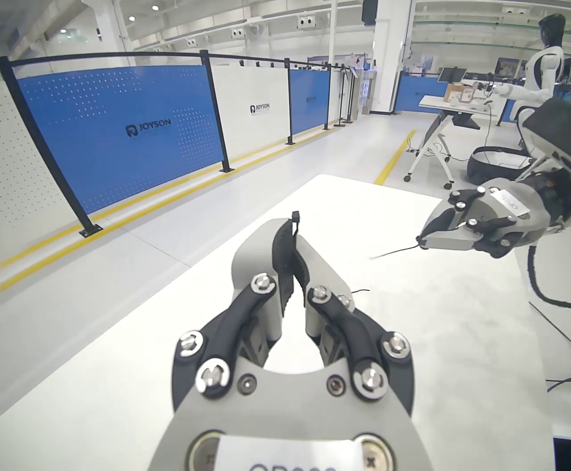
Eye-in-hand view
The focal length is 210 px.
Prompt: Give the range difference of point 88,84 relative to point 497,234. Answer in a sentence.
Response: It's 1.121 m deeper.

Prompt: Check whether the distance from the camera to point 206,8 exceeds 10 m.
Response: no

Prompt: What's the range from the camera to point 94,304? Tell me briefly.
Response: Estimated at 1.086 m.

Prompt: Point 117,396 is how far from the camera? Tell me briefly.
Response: About 0.253 m.

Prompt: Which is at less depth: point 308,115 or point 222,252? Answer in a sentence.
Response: It looks like point 222,252 is nearer.

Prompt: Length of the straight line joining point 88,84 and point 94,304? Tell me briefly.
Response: Roughly 1.444 m.

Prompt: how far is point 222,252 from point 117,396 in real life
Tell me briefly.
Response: Estimated: 0.285 m.

